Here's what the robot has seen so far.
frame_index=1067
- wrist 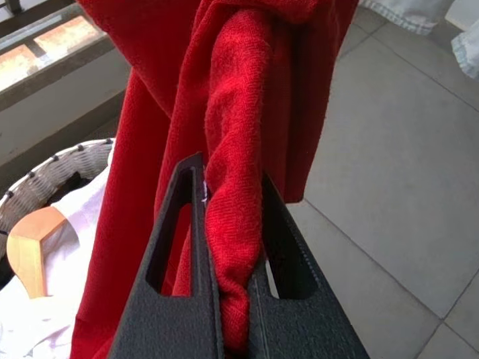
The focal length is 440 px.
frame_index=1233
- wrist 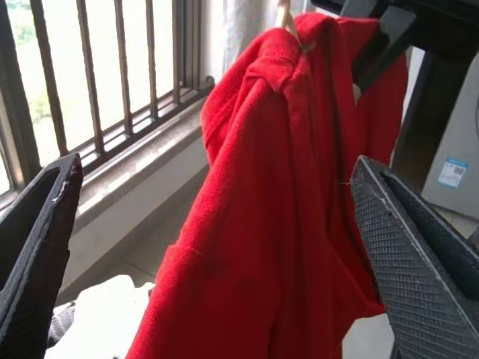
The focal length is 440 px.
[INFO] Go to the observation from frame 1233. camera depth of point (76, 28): 1.04 m
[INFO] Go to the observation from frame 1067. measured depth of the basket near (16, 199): 0.57 m
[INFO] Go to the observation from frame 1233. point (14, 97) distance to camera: 0.89 m
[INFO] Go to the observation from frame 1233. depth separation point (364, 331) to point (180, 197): 0.32 m
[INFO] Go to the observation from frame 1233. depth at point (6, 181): 1.02 m
